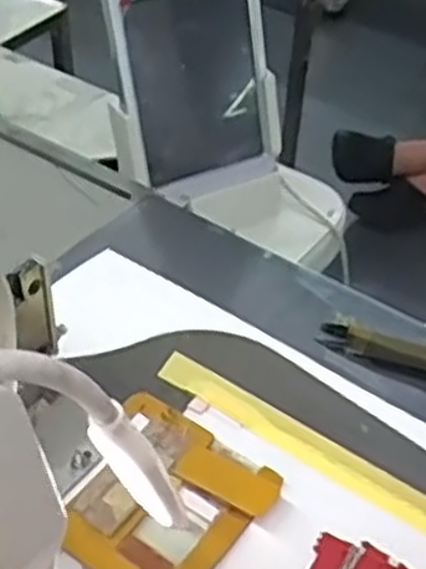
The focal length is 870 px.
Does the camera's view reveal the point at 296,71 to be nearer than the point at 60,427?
No

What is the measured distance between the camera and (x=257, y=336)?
0.603 m

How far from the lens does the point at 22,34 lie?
207.5 cm

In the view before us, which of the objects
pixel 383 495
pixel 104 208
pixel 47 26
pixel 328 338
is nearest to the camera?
pixel 383 495

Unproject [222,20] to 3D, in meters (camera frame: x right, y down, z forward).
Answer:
(0.008, -0.244, 0.830)

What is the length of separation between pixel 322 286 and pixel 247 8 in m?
0.323

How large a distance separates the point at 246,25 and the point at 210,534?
53.4 centimetres

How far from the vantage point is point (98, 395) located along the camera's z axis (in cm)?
26.9

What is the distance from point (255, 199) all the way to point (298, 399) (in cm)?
36.7

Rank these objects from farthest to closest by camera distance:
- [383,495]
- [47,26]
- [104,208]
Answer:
[47,26]
[104,208]
[383,495]

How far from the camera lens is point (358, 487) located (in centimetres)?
51.2

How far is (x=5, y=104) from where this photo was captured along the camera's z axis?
1.049 m

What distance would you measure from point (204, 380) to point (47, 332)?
0.112 m

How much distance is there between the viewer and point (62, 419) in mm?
513

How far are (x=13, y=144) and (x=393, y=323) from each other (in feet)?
1.265

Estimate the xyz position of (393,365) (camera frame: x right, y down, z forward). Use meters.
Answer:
(0.119, 0.054, 0.587)

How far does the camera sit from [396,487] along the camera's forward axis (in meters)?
0.511

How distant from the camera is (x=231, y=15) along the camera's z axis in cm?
83.3

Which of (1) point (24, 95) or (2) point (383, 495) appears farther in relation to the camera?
(1) point (24, 95)

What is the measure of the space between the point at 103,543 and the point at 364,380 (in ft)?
0.678

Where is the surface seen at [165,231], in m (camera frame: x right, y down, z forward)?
(-0.037, -0.041, 0.680)

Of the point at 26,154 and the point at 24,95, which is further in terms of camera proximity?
the point at 24,95

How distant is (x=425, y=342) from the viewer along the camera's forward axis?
59.5cm
